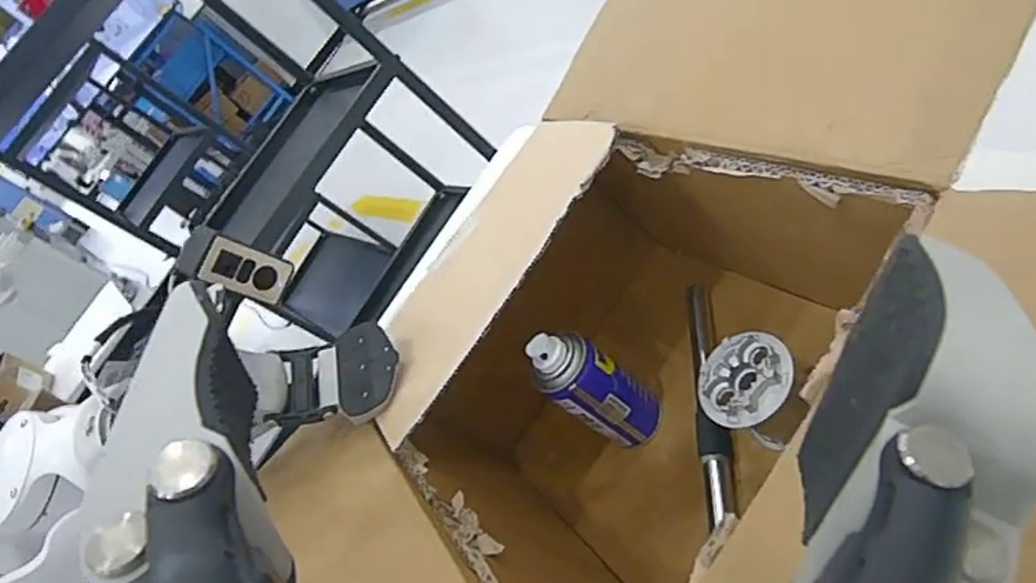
I'm about to grab the blue spray can. How wide is it?
42 millimeters
what depth is the blue spray can at
421 millimeters
